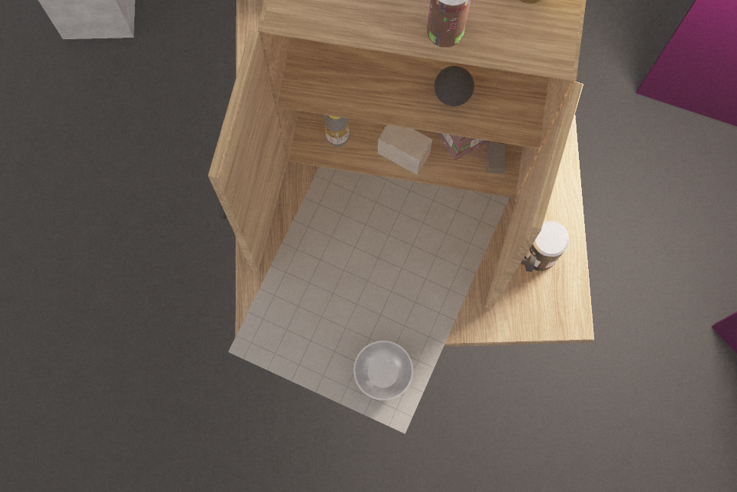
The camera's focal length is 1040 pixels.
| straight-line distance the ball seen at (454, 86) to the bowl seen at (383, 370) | 55 cm. |
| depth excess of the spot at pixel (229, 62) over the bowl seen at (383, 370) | 103 cm. |
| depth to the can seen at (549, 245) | 186 cm. |
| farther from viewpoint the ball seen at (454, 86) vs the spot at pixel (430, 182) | The spot at pixel (430, 182). |
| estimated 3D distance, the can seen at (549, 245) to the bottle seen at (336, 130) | 45 cm. |
